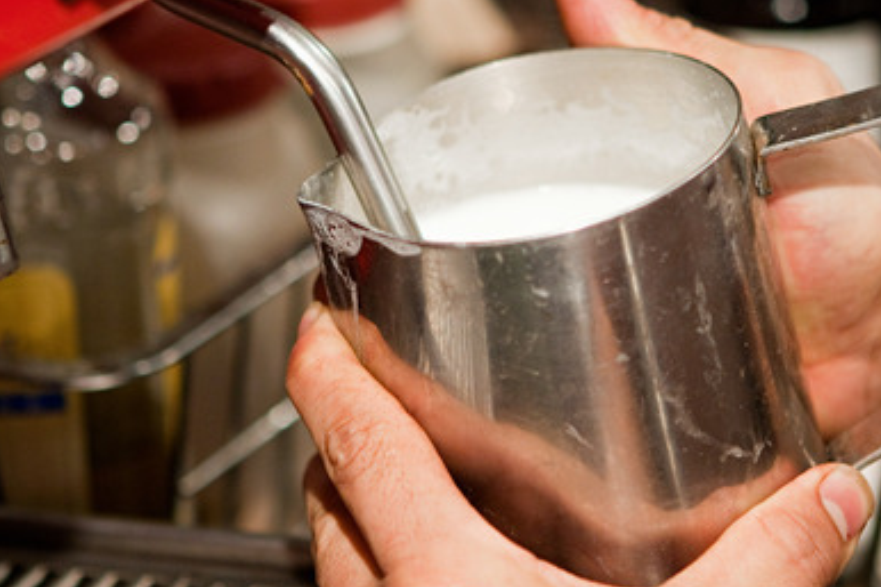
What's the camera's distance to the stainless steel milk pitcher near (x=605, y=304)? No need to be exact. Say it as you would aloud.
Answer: Twenty-one inches.
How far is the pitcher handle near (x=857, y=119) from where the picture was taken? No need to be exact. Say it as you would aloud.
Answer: Twenty-two inches.
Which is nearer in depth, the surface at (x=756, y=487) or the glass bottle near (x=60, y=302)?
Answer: The surface at (x=756, y=487).
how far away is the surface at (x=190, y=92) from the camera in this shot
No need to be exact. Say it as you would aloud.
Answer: Thirty-one inches.
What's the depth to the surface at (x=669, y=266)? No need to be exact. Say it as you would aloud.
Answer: Twenty-one inches.
